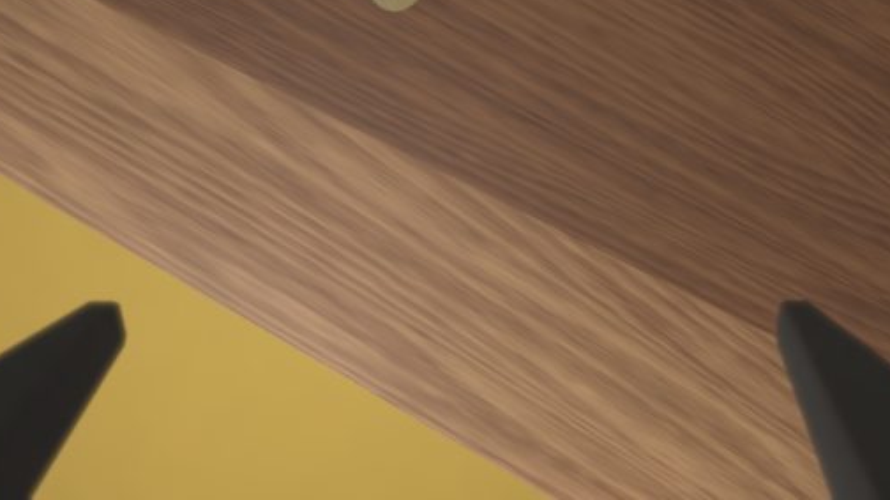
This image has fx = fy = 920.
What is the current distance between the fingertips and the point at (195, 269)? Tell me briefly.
Around 0.379 metres, I'd say.
